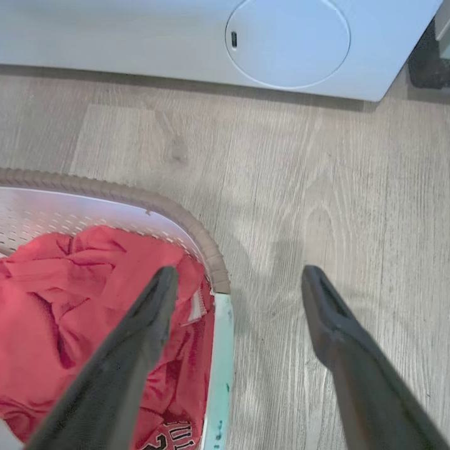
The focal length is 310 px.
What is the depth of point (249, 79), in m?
0.321
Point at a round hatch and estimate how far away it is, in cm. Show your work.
Location: (288, 40)
Opposite edges: (227, 44), (350, 44)
Size in the image = 350 - 227 = 123 px
True size ~ 10.6 cm
Depth = focal length * true size / size in the image = 310 * 10.6 / 123 = 26.7 cm
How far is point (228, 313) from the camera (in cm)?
17.5
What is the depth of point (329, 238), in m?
0.331
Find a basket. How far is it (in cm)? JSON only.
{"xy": [23, 176], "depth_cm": 21.0}
